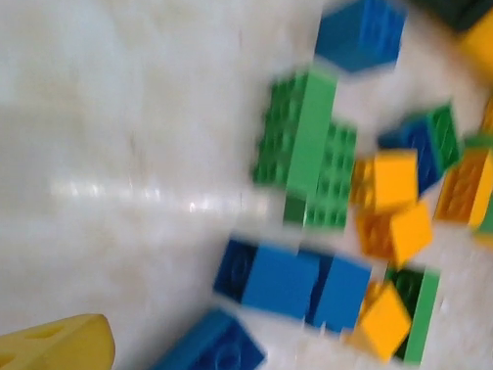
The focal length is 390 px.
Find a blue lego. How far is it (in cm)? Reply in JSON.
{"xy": [360, 33], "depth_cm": 20.3}
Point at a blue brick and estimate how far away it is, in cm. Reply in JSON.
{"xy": [342, 278], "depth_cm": 21.0}
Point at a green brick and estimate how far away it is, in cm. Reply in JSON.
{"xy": [297, 118], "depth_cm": 19.0}
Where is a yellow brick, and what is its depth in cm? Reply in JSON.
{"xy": [469, 182], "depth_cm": 30.5}
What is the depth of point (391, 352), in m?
0.24
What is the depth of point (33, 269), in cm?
15.1
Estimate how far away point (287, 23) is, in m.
0.22
